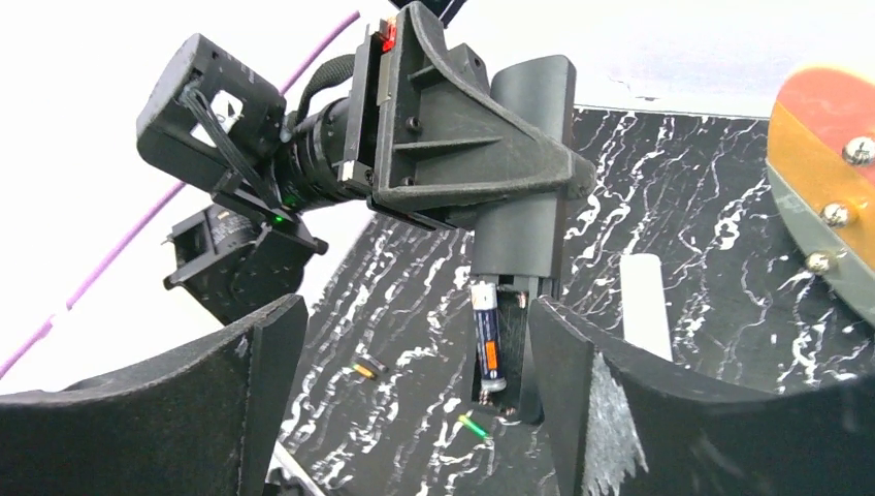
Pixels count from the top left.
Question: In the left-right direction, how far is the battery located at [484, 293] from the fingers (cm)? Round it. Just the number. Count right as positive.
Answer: 3

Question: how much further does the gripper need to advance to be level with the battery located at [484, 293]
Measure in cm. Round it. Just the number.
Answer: 2

